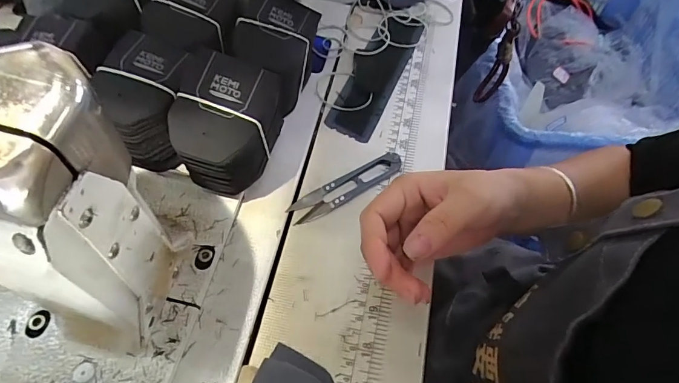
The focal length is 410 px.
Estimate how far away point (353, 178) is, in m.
0.336
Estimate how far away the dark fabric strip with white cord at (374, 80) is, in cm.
41.2
